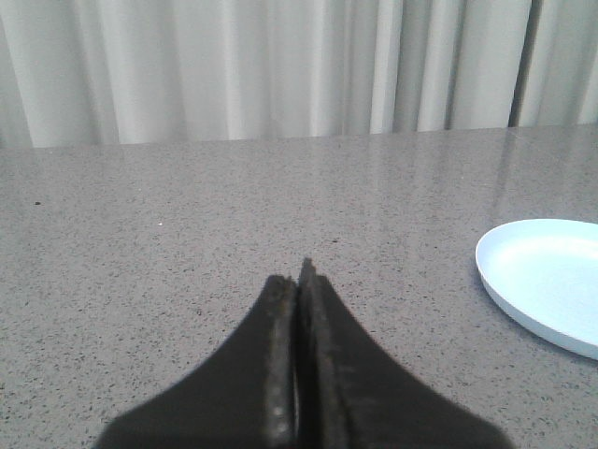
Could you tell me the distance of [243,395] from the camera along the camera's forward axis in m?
0.07

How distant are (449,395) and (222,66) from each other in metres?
0.57

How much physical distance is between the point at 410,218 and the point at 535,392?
0.776ft

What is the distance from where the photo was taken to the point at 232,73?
70.8 cm

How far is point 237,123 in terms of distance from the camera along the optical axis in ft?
2.44

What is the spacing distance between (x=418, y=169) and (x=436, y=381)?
1.233 feet

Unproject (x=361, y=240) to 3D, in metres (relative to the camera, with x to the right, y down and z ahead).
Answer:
(0.062, 0.037, 0.462)

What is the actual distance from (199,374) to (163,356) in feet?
0.91

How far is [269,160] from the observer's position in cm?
67.0

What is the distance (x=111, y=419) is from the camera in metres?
0.28

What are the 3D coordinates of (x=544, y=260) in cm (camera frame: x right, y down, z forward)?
(22.2, 5.1, 42.0)

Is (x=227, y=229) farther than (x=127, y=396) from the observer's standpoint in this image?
Yes

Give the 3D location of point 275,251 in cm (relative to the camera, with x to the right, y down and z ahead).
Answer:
(-2.4, 4.6, 44.7)

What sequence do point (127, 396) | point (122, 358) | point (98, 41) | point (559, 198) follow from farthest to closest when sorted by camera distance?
point (98, 41) > point (559, 198) > point (122, 358) > point (127, 396)

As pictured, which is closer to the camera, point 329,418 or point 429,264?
point 329,418

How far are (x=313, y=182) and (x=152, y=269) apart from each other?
24.7 cm

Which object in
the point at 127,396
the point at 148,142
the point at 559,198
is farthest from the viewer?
the point at 148,142

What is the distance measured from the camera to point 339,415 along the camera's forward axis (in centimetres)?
6.6

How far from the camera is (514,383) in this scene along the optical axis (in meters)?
0.30

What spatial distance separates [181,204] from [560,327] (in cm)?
39.9

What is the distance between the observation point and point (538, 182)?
0.59 metres

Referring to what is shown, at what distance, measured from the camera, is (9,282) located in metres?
0.41

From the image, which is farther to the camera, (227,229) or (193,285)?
(227,229)
